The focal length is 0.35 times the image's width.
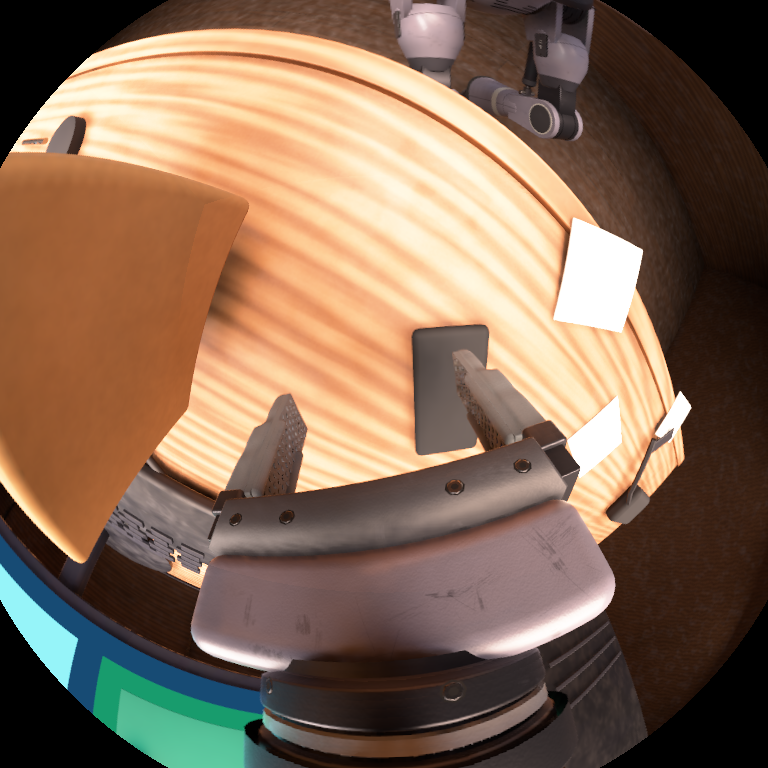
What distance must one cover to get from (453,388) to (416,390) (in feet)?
0.096

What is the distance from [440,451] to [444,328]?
0.114m

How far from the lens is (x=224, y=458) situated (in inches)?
9.40

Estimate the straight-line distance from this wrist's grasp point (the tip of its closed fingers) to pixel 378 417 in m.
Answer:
0.075

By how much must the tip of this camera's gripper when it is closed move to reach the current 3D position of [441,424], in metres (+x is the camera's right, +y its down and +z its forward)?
(0.054, 0.029, 0.065)

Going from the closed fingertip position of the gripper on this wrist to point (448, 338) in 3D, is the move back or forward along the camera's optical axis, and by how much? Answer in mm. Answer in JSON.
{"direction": "forward", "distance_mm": 29}

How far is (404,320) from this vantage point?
0.612 ft

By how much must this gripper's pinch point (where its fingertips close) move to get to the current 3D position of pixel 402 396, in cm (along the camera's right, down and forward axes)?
(2.0, 0.5, 6.3)

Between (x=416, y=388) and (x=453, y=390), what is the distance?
30 mm

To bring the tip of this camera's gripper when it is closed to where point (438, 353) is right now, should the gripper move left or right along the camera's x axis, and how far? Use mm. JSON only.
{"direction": "right", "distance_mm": 44}

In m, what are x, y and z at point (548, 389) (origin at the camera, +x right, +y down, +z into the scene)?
(0.161, 0.005, 0.226)

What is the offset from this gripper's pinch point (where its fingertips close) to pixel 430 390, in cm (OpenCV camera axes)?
(4.1, 0.0, 4.8)

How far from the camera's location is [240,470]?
95 mm

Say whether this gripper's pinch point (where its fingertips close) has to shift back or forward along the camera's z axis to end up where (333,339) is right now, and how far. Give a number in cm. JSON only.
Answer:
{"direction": "forward", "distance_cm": 3.6}

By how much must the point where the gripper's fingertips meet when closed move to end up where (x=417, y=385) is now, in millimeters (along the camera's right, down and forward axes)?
(31, -4, 47)

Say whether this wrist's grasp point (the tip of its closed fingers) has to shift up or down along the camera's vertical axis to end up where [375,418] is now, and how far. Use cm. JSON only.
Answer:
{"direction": "down", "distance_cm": 2.4}

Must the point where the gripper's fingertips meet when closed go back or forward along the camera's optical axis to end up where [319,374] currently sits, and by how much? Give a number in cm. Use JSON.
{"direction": "forward", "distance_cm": 4.9}

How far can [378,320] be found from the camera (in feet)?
0.608

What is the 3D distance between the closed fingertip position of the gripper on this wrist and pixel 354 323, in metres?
0.060

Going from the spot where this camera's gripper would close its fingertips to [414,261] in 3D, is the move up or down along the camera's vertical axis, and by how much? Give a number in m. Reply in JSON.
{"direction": "up", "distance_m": 0.089}
